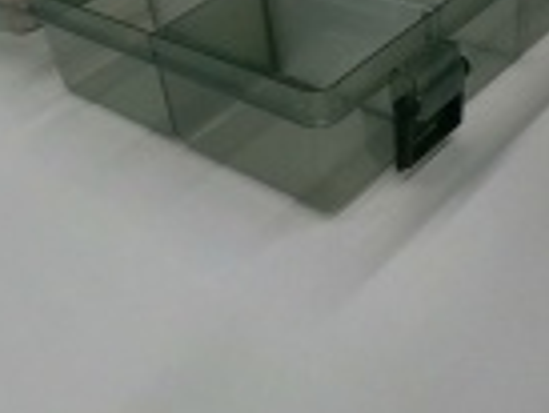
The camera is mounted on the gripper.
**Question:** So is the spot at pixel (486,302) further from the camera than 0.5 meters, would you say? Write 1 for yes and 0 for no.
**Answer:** 0

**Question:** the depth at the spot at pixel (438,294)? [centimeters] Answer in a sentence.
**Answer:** The camera is separated from the spot at pixel (438,294) by 21.3 centimeters.

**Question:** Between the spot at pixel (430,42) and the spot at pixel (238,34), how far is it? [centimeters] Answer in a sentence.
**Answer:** The distance separating the spot at pixel (238,34) and the spot at pixel (430,42) is roughly 6.3 centimeters.

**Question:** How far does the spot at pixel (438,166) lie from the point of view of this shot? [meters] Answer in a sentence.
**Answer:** The camera is separated from the spot at pixel (438,166) by 0.252 meters.

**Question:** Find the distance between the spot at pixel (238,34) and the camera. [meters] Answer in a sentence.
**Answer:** From where the picture was taken, the spot at pixel (238,34) is about 0.269 meters away.

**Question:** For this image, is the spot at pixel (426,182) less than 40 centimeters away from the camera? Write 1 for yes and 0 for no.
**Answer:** 1

